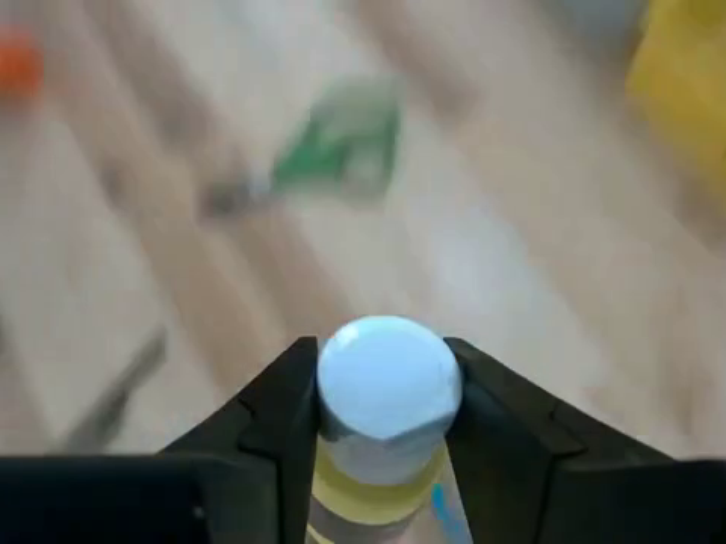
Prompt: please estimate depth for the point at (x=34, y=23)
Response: Depth: 30.3 cm.

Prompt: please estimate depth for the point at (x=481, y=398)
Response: Depth: 8.0 cm.

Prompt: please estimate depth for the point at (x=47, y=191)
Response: Depth: 27.9 cm.

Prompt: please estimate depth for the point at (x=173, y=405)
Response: Depth: 25.1 cm.

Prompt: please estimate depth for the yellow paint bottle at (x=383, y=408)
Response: Depth: 8.1 cm.

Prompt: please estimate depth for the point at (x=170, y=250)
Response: Depth: 26.8 cm.

